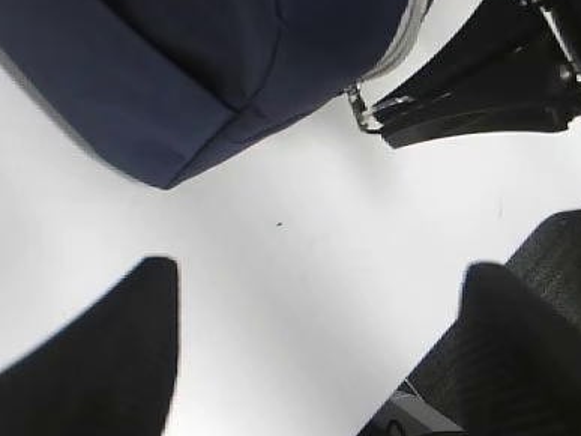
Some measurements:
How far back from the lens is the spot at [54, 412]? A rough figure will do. It's roughly 7 centimeters from the lens.
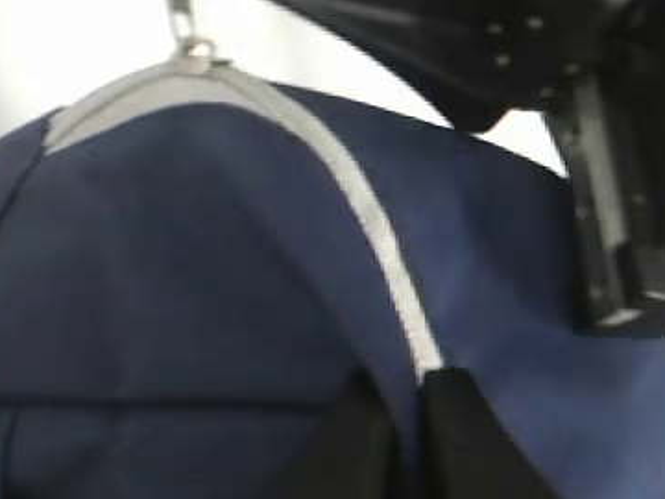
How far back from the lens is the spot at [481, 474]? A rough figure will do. It's roughly 9 centimeters from the lens.
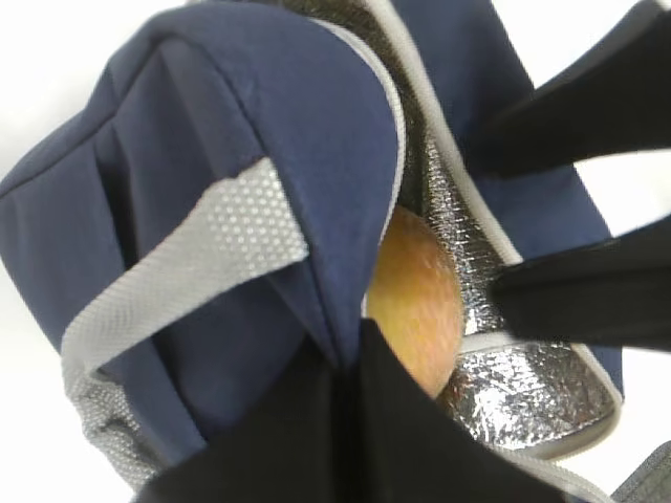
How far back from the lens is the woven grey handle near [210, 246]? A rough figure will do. It's roughly 9 centimeters from the lens.
